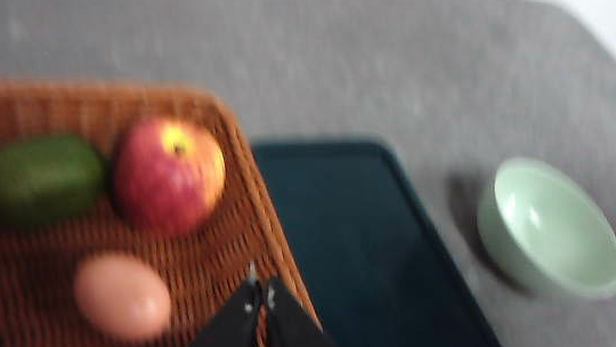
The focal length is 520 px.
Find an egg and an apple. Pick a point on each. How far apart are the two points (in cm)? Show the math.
Egg: at (120, 295), depth ≈ 28.6 cm
Apple: at (168, 167), depth ≈ 31.3 cm
Offset across the image ≈ 7.4 cm
Depth offset = 31.3 - 28.6 = 2.7 cm
Straight-line distance = √(offset across the image² + depth offset²) = √(7.4² + 2.7²) = 7.9 cm
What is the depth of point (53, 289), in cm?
31.4
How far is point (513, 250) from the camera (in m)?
0.45
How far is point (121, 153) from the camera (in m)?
0.32
